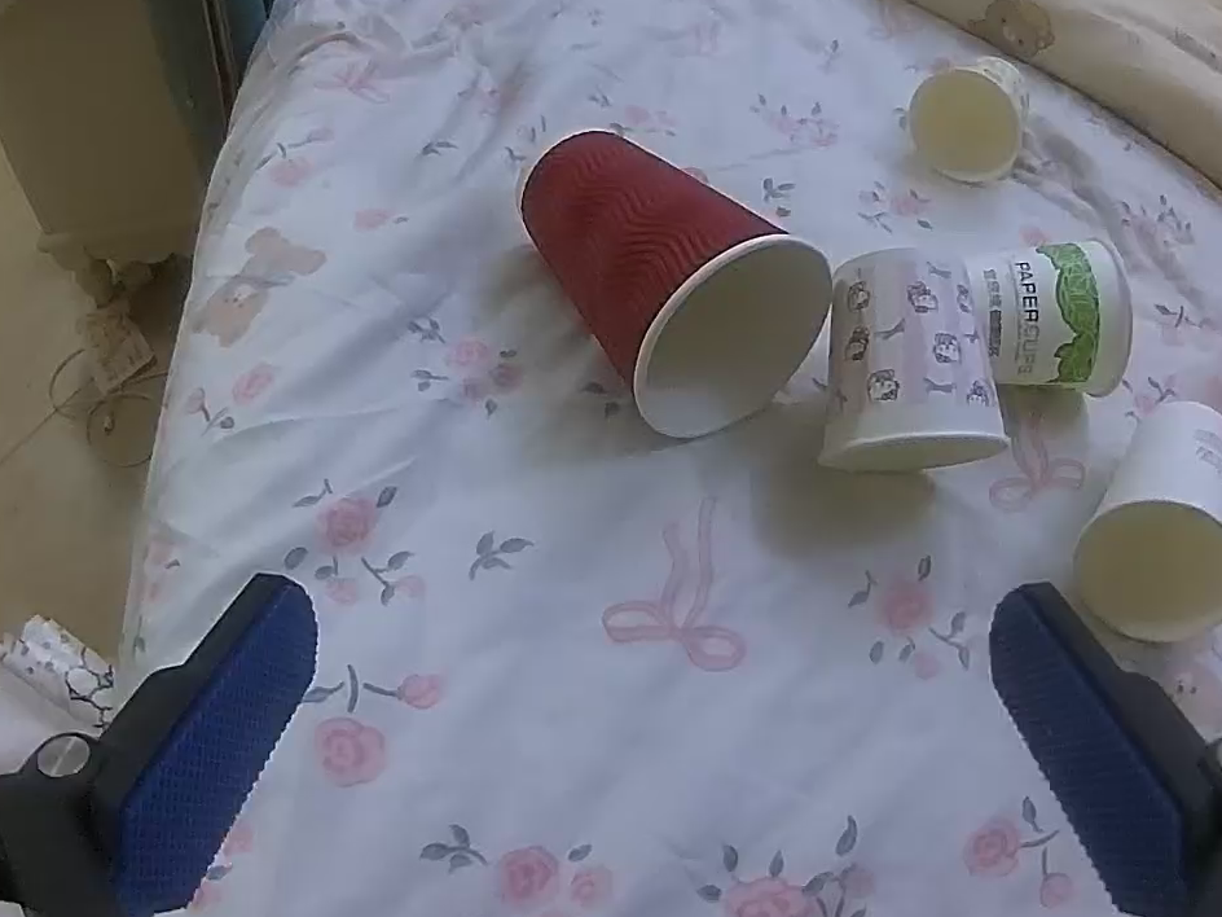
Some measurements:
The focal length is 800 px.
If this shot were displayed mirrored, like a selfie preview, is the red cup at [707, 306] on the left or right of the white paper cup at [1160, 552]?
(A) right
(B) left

A

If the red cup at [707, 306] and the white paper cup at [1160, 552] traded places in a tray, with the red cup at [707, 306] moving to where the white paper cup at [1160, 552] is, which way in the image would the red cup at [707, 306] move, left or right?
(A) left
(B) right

B

